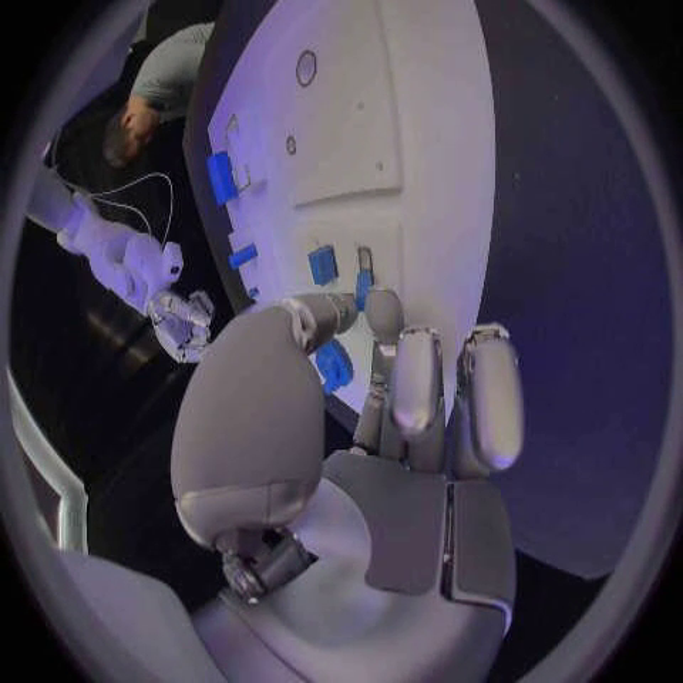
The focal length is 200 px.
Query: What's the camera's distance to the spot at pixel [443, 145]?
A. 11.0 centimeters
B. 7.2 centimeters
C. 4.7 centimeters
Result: B
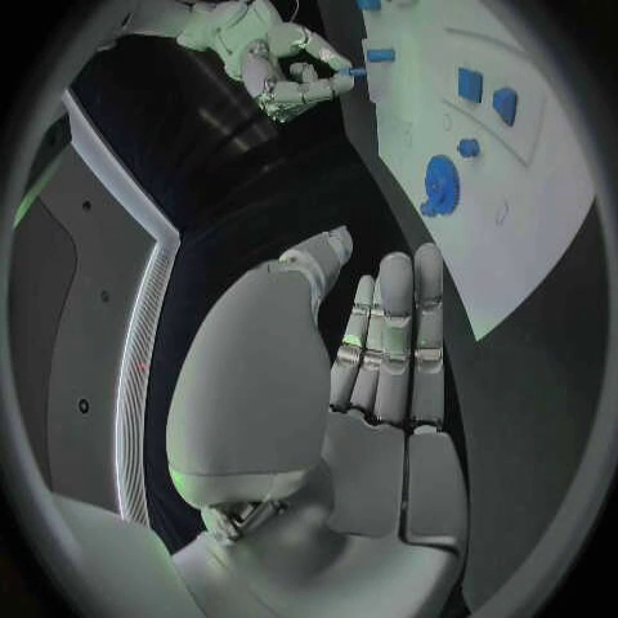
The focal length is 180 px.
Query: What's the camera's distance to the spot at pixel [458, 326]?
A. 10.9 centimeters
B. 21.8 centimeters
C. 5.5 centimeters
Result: B
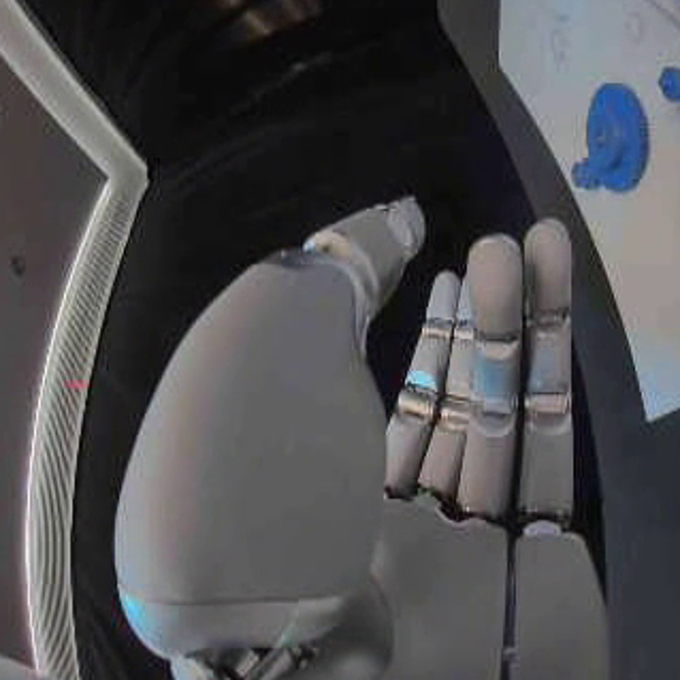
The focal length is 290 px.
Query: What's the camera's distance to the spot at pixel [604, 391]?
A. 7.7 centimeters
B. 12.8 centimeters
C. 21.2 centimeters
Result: C
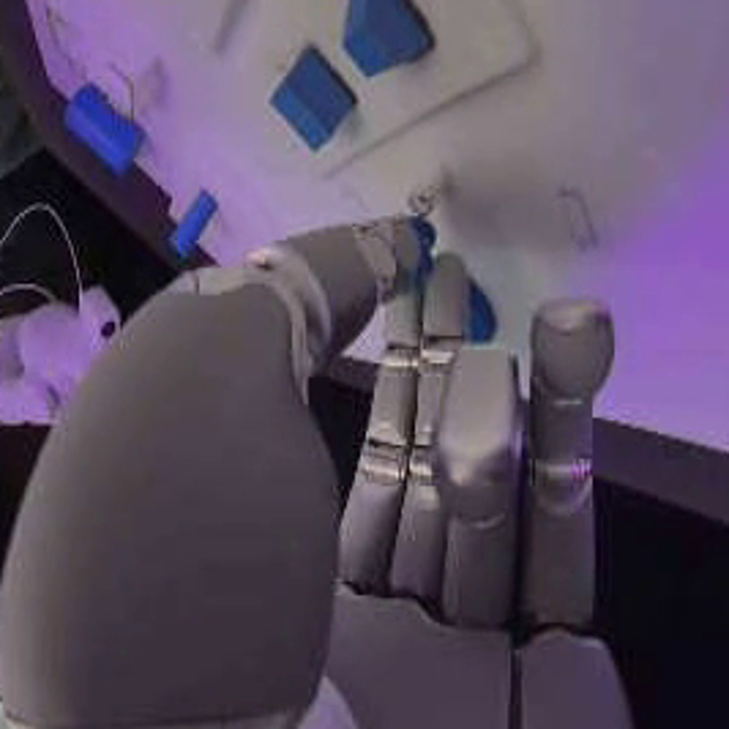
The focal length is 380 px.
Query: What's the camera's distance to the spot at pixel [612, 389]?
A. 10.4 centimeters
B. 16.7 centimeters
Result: B
